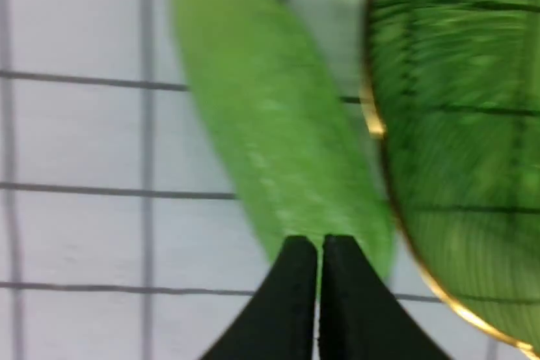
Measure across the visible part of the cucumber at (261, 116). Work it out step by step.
True size ≈ 4.7 cm
Opposite edges: (211, 140), (334, 82)
Size in the image = √((334 - 211)² + (140 - 82)²) = 136 px
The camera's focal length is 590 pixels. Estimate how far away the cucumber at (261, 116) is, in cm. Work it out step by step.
Distance = focal length × true size / size in the image = 590 × 4.7 / 136 = 20.4 cm
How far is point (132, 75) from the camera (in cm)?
20.8
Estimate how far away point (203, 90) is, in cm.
19.2
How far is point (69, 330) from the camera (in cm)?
22.1
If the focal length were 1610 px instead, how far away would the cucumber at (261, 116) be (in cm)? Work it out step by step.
Distance = focal length × true size / size in the image = 1610 × 4.7 / 136 = 55.6 cm
